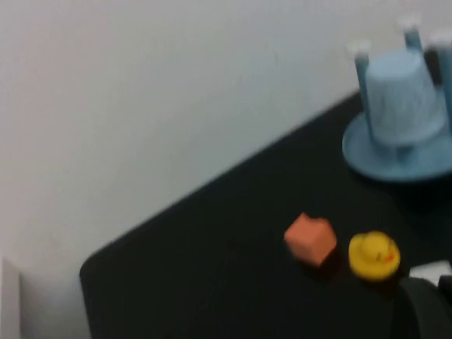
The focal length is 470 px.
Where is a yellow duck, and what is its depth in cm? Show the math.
Position in the image: (373, 253)
Edges: (348, 256), (400, 256)
Size in the image = 400 − 348 = 52 px
Real size ≈ 5.2 cm
Depth = focal length × real size ÷ size in the image = 470 × 5.2 ÷ 52 = 47.0 cm
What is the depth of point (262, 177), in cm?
69.5
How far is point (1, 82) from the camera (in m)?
0.564
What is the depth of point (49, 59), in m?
0.574
